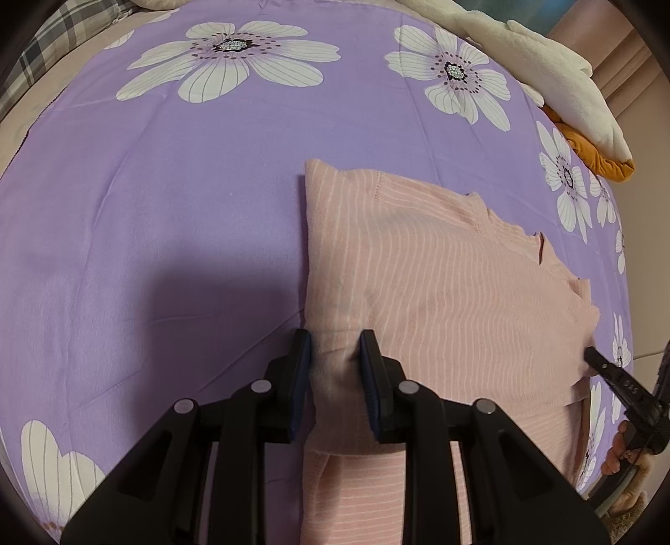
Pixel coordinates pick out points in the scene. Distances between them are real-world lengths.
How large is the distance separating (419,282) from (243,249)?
0.312ft

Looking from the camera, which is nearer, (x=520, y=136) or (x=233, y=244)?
(x=233, y=244)

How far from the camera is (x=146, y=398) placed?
83 mm

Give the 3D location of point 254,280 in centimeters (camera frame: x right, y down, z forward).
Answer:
(-3.9, 0.3, 11.9)

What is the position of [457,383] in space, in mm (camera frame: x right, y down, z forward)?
(70, 62, 126)

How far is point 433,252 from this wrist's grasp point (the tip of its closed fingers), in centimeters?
7.7

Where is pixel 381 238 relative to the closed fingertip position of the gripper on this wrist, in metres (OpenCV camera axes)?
(0.025, -0.054, 0.004)

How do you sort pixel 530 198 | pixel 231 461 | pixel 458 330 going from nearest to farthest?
1. pixel 231 461
2. pixel 458 330
3. pixel 530 198

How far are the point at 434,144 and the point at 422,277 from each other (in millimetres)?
157

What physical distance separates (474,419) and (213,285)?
0.119 metres

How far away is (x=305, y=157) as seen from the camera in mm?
156

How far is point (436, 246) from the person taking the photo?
148 mm

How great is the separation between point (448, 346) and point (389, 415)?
7.8 centimetres

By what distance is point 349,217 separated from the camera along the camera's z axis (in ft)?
0.437

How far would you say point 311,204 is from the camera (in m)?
0.132

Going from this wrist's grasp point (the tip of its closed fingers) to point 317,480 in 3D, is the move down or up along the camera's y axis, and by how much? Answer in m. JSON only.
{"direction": "down", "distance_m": 0.060}

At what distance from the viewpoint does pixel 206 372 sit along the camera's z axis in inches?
3.84

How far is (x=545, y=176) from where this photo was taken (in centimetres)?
28.8

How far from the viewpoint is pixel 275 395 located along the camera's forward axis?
75 mm

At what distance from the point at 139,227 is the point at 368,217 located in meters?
0.128

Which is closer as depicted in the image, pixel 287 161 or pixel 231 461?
pixel 231 461

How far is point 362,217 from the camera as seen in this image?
0.137 m

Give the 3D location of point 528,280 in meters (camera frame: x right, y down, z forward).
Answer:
(0.170, 0.006, 0.180)

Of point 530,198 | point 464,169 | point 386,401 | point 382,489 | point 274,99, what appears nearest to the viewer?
point 386,401

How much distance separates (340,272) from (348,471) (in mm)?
97

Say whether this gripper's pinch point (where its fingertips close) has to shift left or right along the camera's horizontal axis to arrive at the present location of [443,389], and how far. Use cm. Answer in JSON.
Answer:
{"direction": "right", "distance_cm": 5.9}

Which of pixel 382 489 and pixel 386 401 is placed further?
pixel 382 489
